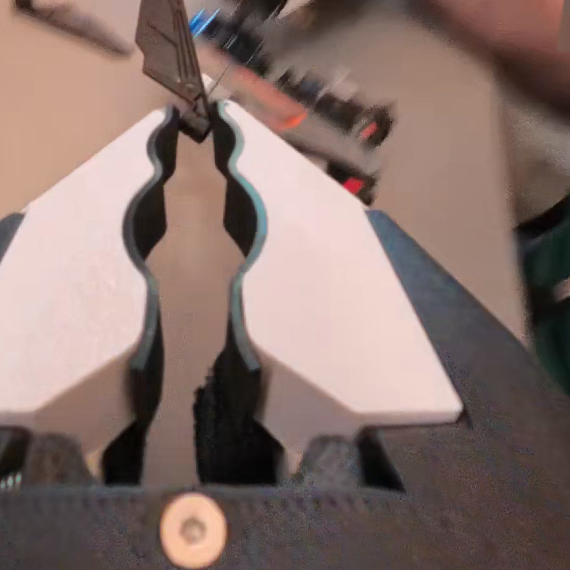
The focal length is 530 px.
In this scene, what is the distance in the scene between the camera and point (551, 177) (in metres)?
1.963

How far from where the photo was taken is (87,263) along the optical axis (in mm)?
81

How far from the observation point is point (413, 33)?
1.233ft

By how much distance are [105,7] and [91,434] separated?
0.236m

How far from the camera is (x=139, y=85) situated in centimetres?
22.8

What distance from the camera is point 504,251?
1.061 feet

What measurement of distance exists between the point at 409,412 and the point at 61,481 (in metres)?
0.040

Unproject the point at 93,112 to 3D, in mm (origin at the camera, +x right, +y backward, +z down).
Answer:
(-83, -209, -74)

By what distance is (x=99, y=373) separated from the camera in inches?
2.69

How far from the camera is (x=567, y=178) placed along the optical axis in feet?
6.537

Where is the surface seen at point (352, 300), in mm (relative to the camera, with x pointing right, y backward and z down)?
(9, -83, 1)

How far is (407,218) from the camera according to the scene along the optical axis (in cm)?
29.1

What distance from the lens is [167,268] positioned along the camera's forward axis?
0.670 feet

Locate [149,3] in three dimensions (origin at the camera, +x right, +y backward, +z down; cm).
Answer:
(-4.0, -13.9, -8.3)
